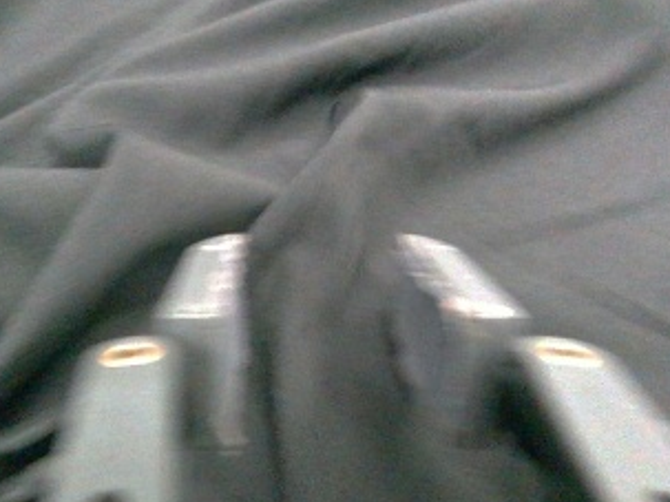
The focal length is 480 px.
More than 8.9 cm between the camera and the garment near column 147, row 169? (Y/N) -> Y.
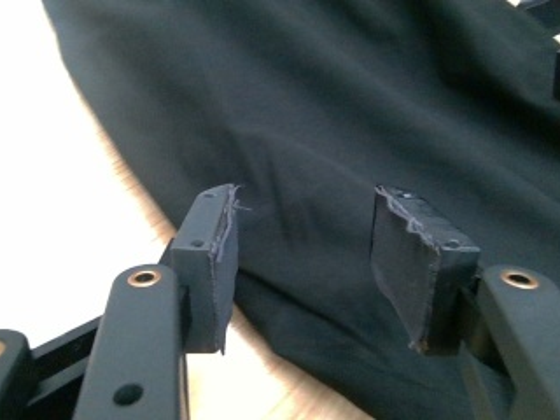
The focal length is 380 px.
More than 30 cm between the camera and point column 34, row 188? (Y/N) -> N.
